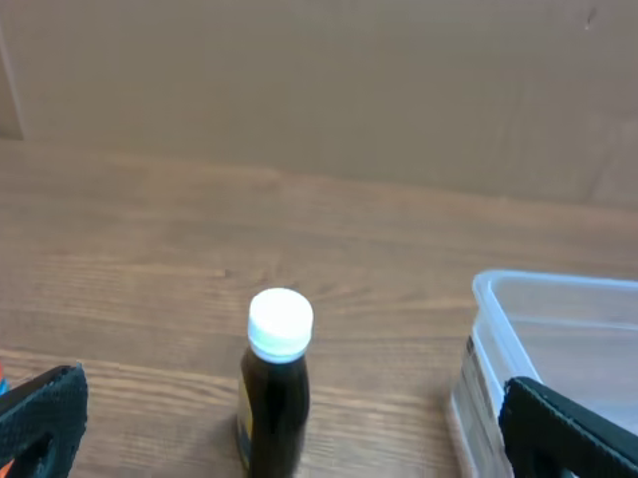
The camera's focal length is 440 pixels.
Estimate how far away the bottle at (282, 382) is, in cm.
21.0
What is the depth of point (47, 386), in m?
0.081
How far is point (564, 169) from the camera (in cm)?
58.2
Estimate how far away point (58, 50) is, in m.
0.550
